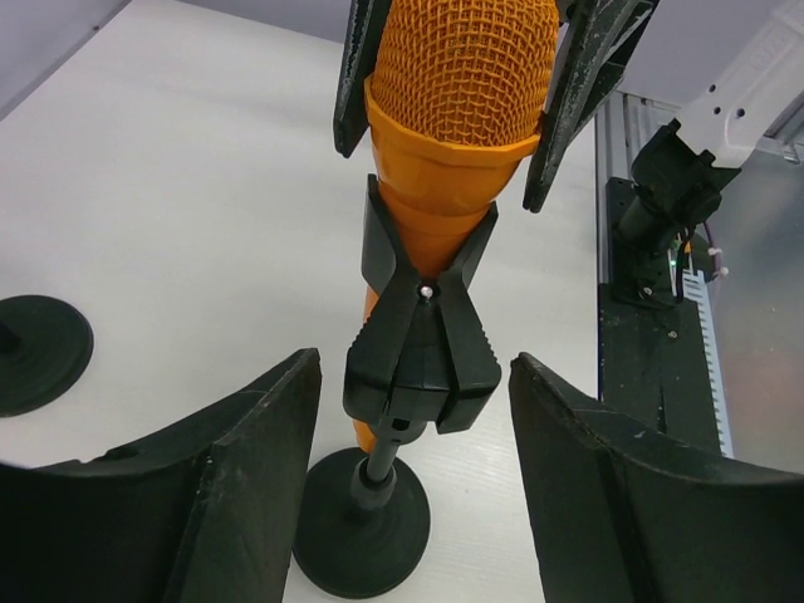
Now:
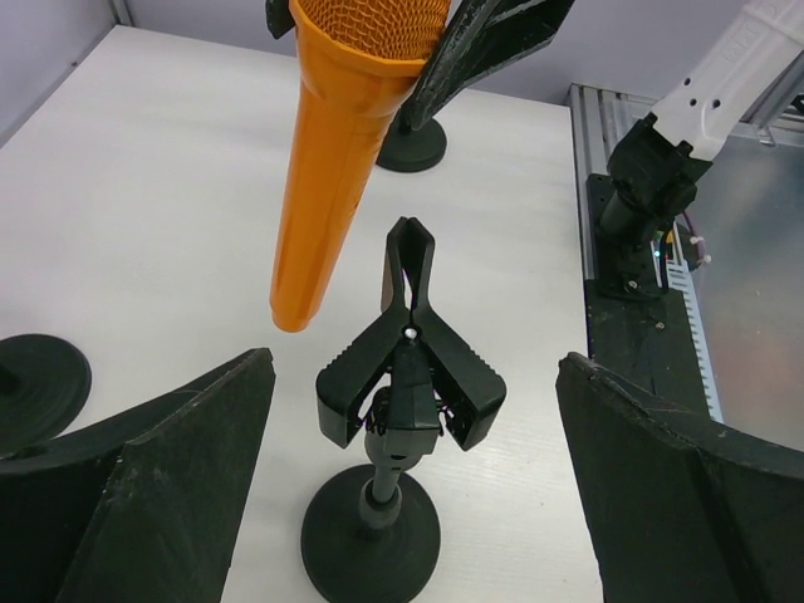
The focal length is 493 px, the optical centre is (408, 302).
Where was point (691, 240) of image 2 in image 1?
[709, 251]
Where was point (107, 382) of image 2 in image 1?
[110, 349]
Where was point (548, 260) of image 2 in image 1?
[562, 261]
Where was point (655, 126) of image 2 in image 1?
[678, 133]
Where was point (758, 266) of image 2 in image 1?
[775, 283]
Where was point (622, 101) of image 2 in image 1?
[647, 106]
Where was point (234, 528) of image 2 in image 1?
on the gripper
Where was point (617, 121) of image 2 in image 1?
[641, 126]
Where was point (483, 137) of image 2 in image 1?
hidden
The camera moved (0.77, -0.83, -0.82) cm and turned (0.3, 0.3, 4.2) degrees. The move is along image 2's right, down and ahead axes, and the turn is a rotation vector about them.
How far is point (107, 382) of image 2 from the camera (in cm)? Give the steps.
Same point in image 1: (110, 349)
Lens distortion: small
Corrected for the turn = (110, 349) rotated by (-0.3, -0.3, -4.2) degrees = (111, 374)
Disparity in y = 374 - 382 = -8 px, too small to triangulate
Depth ≈ 43.7 cm
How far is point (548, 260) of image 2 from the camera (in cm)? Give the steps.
Same point in image 1: (562, 261)
Lens distortion: small
Corrected for the turn = (562, 261) rotated by (-0.3, -0.3, -4.2) degrees = (556, 253)
Disparity in x = 556 - 548 = 8 px, too small to triangulate
Depth ≈ 57.2 cm
